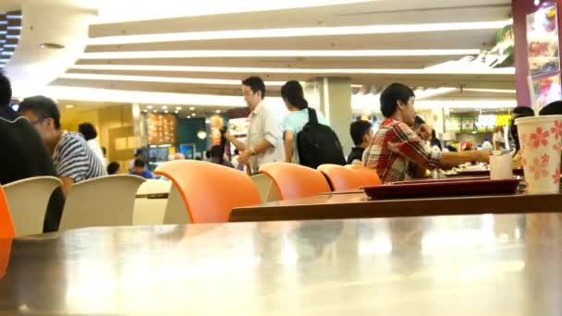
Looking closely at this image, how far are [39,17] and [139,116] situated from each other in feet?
27.0

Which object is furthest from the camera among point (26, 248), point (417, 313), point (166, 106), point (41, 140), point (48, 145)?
point (166, 106)

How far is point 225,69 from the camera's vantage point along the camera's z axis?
1062cm

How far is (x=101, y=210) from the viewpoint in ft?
7.91

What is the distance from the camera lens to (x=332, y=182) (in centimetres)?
219

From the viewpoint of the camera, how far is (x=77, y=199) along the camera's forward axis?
2.35 meters

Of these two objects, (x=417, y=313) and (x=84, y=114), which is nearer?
(x=417, y=313)

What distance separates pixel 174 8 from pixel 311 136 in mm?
3994

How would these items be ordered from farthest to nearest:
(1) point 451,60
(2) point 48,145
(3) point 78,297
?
(1) point 451,60 > (2) point 48,145 > (3) point 78,297

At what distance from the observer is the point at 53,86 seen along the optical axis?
482 inches

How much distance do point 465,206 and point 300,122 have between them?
9.71 feet

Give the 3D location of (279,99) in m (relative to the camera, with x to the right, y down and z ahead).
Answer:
(-0.04, -1.50, 14.72)

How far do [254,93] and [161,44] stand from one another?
4937mm

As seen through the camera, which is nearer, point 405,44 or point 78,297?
point 78,297

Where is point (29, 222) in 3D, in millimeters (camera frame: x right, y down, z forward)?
(-917, 234, 2092)

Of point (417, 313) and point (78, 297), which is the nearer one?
point (417, 313)

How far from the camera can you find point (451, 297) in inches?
10.6

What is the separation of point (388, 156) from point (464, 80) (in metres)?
11.8

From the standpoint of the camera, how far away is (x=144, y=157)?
15.3 m

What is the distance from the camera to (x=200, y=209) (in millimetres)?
1161

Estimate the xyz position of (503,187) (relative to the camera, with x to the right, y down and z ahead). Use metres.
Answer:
(0.42, 0.05, 1.07)

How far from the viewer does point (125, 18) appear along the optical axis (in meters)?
7.11

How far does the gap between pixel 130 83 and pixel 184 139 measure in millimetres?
5646
